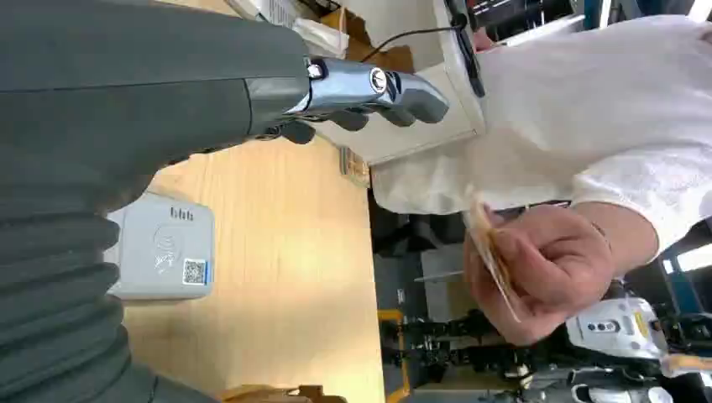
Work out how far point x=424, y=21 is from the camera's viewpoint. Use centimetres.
66.0 centimetres
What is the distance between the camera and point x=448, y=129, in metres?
0.580 metres
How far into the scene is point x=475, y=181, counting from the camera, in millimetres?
651 millimetres
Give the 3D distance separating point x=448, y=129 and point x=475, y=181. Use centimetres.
12.5 centimetres
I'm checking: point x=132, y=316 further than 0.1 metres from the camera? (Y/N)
Y
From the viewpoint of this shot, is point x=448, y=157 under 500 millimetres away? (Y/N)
N
